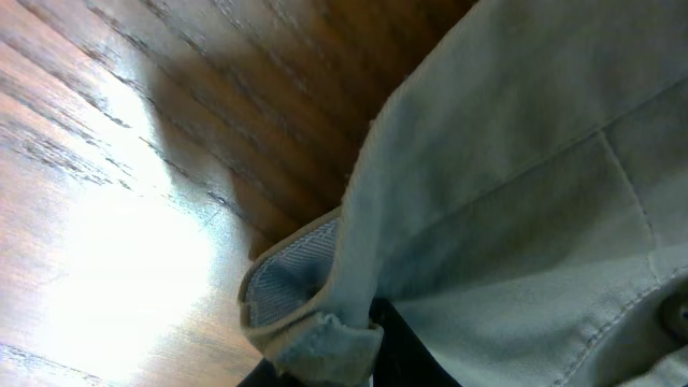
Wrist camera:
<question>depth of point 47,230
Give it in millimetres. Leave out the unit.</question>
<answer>72</answer>
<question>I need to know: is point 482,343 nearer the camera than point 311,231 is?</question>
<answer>No.</answer>
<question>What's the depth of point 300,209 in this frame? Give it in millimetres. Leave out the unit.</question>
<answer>78</answer>
